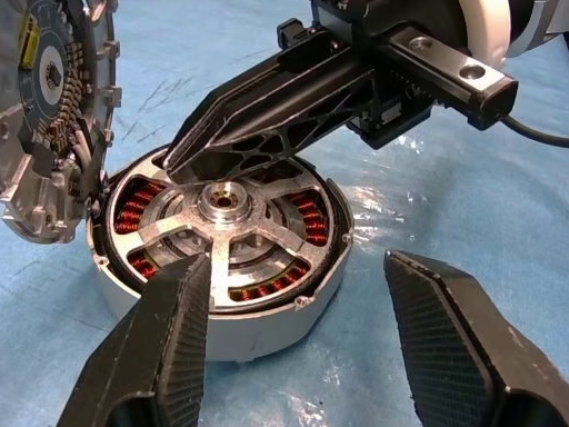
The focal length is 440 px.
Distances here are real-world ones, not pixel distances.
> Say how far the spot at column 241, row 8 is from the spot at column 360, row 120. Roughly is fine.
They're about 32 cm apart.
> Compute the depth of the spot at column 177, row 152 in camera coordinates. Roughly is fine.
About 15 cm from the camera.
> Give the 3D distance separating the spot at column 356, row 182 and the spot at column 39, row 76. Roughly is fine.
It's about 16 cm.
